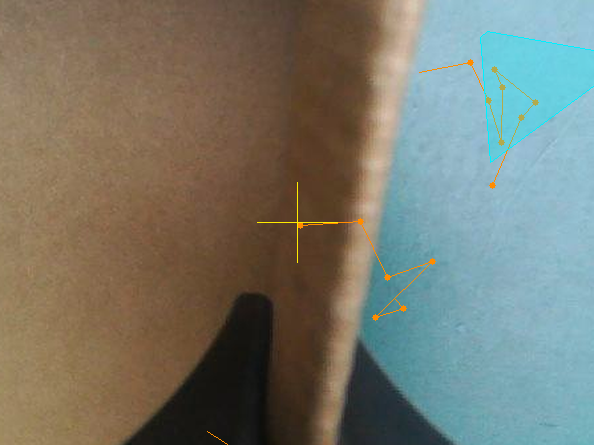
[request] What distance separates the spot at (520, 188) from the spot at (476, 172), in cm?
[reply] 1.8cm
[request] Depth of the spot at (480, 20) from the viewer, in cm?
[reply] 26.6cm
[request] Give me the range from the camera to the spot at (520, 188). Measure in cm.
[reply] 26.5cm
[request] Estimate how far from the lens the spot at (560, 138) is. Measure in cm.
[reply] 26.4cm
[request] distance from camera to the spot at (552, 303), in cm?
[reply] 26.5cm
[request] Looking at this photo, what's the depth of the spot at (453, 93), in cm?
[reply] 26.7cm
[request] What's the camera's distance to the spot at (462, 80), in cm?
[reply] 26.7cm
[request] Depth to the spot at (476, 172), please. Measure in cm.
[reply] 26.6cm
